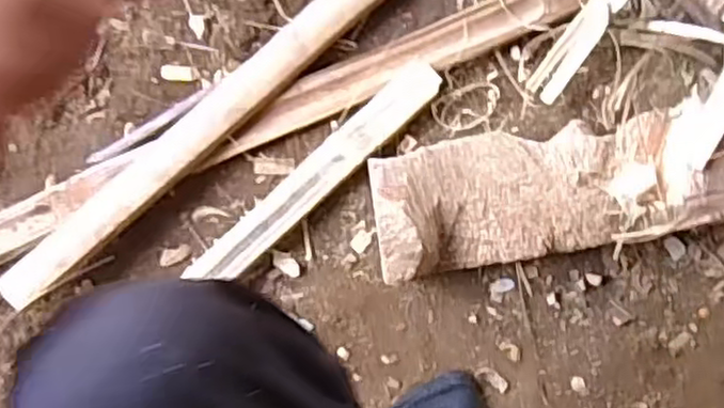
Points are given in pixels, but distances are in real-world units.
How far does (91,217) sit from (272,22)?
0.213m

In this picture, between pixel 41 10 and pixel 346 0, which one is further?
pixel 346 0

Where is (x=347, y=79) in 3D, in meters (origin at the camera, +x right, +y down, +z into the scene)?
(-0.006, -0.102, 0.630)

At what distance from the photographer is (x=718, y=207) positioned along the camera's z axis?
1.760 feet

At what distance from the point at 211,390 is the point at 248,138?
1.213 ft

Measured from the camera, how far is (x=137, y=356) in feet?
0.955

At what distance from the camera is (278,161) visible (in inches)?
25.51

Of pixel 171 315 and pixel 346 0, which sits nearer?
pixel 171 315

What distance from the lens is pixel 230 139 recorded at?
63.7 cm

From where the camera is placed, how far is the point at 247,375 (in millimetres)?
302

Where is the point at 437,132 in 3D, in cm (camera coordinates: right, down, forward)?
(6.7, -6.0, 62.2)

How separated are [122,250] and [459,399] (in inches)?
12.02

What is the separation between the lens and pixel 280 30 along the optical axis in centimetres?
63.8

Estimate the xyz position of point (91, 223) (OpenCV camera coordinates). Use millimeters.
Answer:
(-205, 18, 648)

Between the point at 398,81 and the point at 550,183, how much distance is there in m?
0.149

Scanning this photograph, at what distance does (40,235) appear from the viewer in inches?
26.29

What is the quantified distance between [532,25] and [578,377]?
12.02 inches

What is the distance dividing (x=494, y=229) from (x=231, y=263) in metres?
0.218

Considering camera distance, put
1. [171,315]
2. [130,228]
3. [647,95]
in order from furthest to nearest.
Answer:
[130,228] > [647,95] > [171,315]

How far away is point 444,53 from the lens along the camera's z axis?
0.610 m

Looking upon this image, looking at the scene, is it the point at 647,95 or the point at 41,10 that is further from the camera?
the point at 647,95

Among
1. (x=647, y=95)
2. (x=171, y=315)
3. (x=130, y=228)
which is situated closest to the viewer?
(x=171, y=315)

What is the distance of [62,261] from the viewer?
2.111 feet
